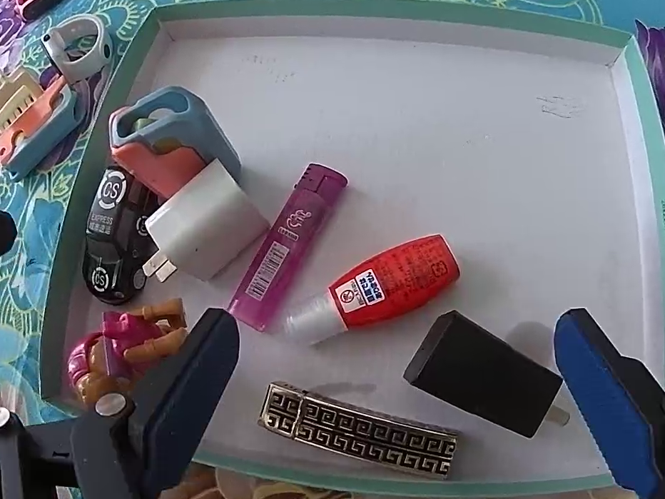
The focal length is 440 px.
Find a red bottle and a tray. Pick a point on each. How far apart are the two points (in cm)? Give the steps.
Red bottle: at (404, 276), depth: about 17.1 cm
Tray: at (516, 144), depth: about 21.7 cm
Difference in the image plane: about 8.2 cm
Depth difference = 21.7 - 17.1 = 4.6 cm
Straight-line distance = sqrt(difference in the image plane^2 + depth difference^2) = sqrt(8.2^2 + 4.6^2) = 9.4 cm
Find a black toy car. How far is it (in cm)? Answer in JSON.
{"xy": [119, 244], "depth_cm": 17.2}
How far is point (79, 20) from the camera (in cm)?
23.5
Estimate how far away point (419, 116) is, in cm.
22.2
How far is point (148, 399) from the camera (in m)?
0.07
